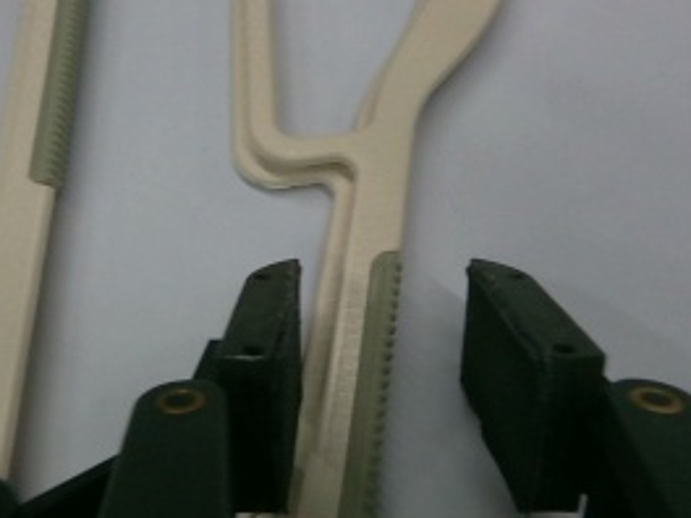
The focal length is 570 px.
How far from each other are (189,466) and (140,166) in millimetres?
93

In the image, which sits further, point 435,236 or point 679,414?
point 435,236

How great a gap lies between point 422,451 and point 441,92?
8.0cm

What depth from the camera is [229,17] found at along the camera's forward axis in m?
0.149

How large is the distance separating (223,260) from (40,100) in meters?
0.064

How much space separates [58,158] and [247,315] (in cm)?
8.2

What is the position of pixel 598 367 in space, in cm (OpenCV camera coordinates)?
(3.0, 1.3, 6.7)

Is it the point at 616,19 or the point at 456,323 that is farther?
the point at 616,19

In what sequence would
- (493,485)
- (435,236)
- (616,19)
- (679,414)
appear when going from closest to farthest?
1. (679,414)
2. (493,485)
3. (435,236)
4. (616,19)

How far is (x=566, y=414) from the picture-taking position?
0.068 metres

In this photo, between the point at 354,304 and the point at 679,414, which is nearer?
the point at 679,414

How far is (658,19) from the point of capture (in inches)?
5.44

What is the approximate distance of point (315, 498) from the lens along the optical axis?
96 mm

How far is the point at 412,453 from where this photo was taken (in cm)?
10.2

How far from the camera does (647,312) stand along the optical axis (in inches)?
4.30

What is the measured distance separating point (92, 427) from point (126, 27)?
0.339 feet

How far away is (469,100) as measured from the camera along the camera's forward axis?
0.434ft

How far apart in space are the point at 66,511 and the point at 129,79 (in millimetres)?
112

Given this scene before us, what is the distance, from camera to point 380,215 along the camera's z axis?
0.116 metres

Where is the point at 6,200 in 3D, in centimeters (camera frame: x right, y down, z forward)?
(-7.6, -1.3, 12.7)

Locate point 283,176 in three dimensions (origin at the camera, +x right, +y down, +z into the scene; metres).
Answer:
(-0.014, -0.018, 0.126)

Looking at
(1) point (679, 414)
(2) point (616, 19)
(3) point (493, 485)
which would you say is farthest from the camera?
(2) point (616, 19)

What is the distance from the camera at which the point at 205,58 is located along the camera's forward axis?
144 mm
